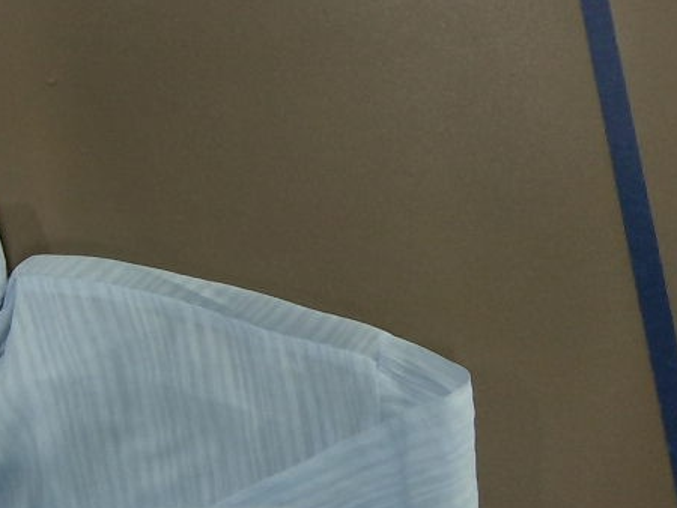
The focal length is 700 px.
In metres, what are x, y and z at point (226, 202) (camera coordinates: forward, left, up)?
(0.268, 0.044, 0.020)

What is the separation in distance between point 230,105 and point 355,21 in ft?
0.193

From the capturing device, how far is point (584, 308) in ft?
0.830

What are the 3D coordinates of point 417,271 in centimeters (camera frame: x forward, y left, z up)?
(25.9, -2.9, -0.6)

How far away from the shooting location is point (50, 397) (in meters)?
0.255

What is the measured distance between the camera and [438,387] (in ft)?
0.807

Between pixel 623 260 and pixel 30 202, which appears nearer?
pixel 623 260

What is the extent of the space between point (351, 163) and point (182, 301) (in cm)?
8.3

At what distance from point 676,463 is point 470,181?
0.119 m

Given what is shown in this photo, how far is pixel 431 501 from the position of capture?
0.782 ft

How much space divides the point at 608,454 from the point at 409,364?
0.074 meters

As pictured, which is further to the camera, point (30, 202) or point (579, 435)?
point (30, 202)

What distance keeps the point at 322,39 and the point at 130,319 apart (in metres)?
0.131

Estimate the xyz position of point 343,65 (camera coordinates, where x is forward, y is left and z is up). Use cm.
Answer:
(26.7, -0.2, 7.3)

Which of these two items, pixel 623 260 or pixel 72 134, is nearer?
pixel 623 260

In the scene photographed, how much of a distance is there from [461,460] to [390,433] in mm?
26

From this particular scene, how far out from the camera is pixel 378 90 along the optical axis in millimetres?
265

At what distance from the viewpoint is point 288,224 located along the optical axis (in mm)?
265

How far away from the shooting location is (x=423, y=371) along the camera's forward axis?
0.251 meters

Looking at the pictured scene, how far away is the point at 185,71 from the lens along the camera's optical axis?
0.273 m

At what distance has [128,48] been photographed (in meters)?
0.276
